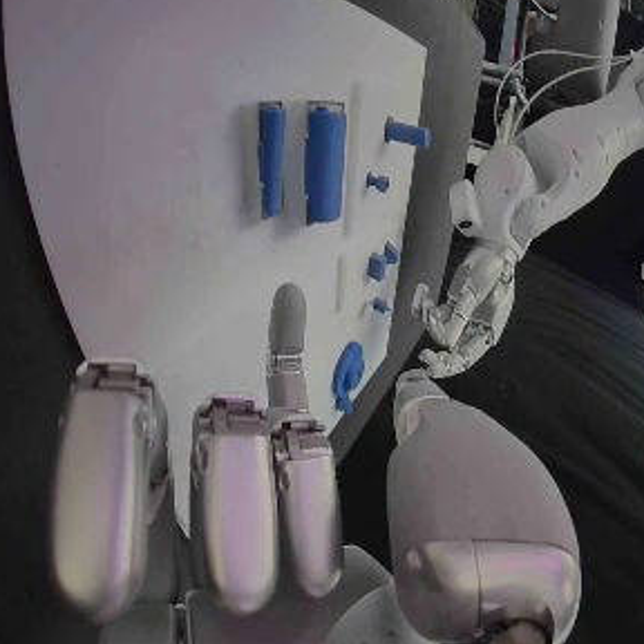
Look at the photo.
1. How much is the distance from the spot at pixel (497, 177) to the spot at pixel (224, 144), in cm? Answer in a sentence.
The distance from the spot at pixel (497, 177) to the spot at pixel (224, 144) is 34.1 centimeters.
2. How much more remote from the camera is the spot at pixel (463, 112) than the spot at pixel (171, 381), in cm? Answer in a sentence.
In this image, the spot at pixel (463, 112) is behind the spot at pixel (171, 381) by roughly 34.6 centimeters.
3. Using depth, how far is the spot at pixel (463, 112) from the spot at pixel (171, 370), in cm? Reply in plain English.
Straight-line distance, the spot at pixel (463, 112) to the spot at pixel (171, 370): 61.6 centimeters.
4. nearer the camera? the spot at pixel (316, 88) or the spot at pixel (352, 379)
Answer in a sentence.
Between the spot at pixel (316, 88) and the spot at pixel (352, 379), the one more in the foreground is the spot at pixel (316, 88).
